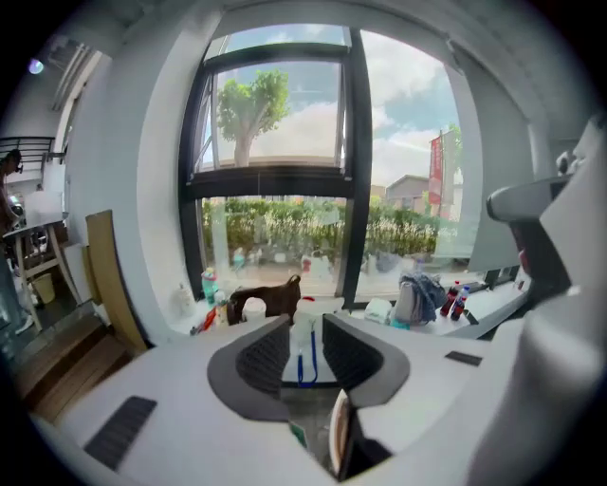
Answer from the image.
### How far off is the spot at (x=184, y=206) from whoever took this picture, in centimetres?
62.2 centimetres

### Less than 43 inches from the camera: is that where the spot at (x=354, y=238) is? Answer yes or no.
yes

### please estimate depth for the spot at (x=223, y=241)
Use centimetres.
86.4 centimetres

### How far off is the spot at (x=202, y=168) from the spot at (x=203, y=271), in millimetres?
628 millimetres

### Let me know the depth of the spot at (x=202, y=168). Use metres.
0.663 metres

